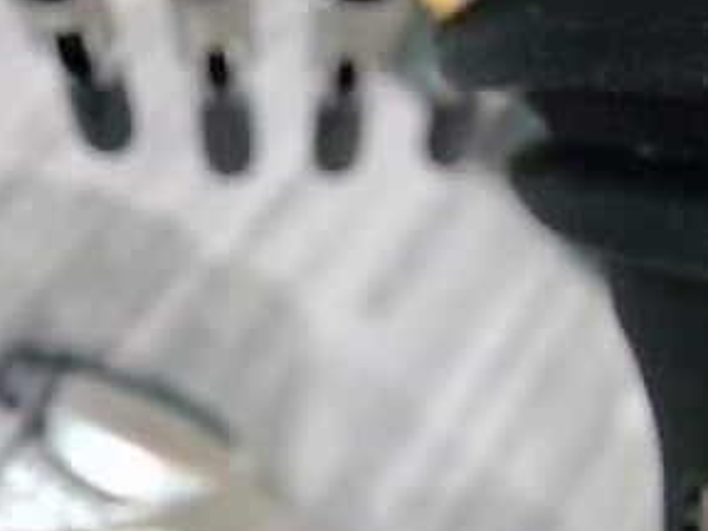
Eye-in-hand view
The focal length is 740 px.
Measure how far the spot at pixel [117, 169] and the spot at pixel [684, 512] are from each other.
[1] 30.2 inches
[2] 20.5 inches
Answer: [2]
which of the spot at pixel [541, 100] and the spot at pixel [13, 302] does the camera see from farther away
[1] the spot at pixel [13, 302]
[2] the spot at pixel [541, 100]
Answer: [1]
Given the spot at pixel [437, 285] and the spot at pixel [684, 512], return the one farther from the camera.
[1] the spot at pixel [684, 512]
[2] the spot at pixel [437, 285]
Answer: [2]
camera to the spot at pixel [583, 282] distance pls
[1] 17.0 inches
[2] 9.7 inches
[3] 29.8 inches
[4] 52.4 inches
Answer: [3]
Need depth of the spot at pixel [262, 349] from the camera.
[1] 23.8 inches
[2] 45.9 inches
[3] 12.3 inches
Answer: [1]
